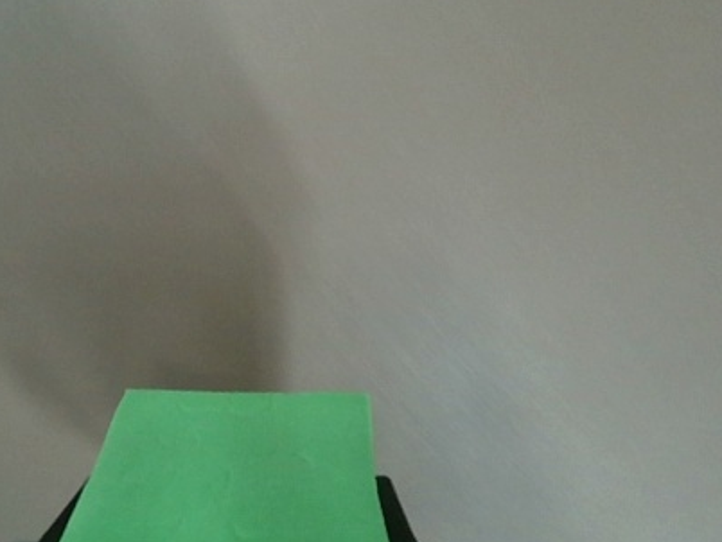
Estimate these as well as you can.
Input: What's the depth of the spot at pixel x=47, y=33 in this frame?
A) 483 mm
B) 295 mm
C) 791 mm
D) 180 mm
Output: D) 180 mm
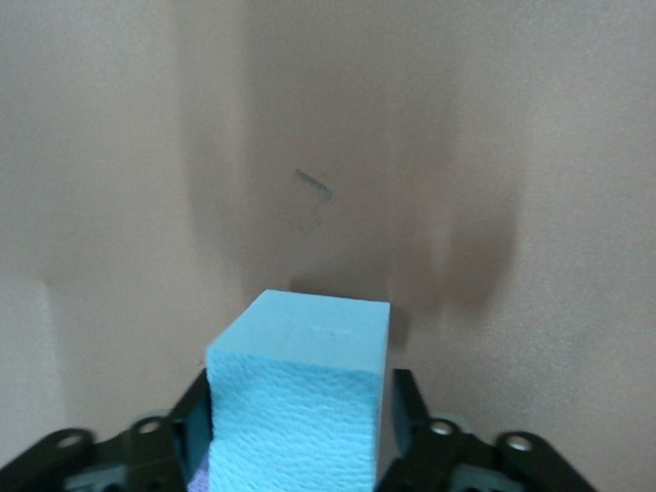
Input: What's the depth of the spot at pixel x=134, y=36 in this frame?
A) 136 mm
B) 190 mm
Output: B) 190 mm
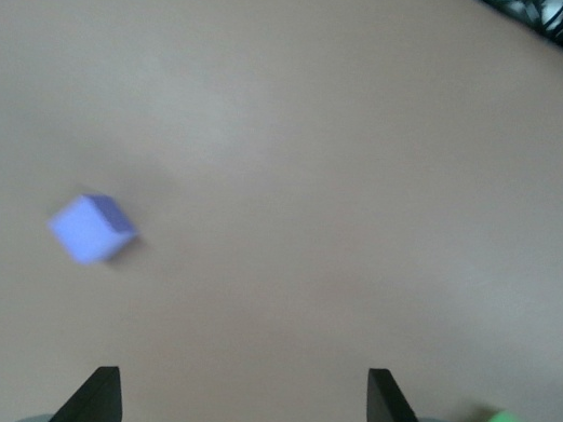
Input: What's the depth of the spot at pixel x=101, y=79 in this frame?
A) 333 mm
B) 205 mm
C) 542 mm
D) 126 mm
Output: C) 542 mm
